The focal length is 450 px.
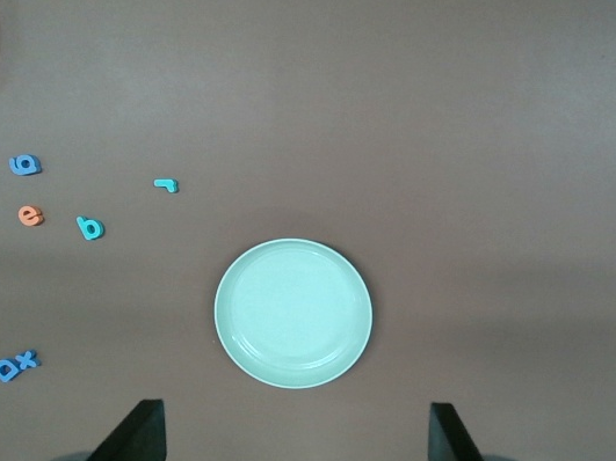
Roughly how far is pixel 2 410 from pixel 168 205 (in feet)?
1.304

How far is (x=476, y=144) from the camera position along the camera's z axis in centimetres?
52.8

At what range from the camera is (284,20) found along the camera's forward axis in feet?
1.737

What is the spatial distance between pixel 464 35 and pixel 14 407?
777mm

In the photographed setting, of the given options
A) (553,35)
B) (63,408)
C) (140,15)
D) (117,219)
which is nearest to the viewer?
(553,35)

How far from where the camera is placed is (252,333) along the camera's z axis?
23.08 inches

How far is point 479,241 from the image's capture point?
54.5 cm

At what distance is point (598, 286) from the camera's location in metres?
0.538

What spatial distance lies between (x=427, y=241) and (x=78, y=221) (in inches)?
17.47

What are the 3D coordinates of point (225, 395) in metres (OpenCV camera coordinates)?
(-0.113, 0.227, 0.612)

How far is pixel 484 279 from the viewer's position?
55.2 cm

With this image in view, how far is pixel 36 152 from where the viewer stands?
0.584 meters

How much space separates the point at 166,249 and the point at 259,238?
0.402 ft

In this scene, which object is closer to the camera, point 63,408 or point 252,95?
point 252,95

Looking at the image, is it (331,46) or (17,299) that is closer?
(331,46)

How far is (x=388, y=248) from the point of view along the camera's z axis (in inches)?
21.97

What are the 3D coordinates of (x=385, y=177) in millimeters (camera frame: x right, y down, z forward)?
(95, -64, 545)

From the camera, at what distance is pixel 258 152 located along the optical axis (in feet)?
1.824

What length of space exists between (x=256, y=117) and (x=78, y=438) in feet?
1.709

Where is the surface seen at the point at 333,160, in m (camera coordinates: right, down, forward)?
(0.032, -0.085, 0.548)

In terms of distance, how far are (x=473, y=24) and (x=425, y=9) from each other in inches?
2.29

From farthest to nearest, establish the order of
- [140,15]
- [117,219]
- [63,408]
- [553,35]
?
1. [63,408]
2. [117,219]
3. [140,15]
4. [553,35]

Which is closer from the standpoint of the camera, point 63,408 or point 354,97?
point 354,97
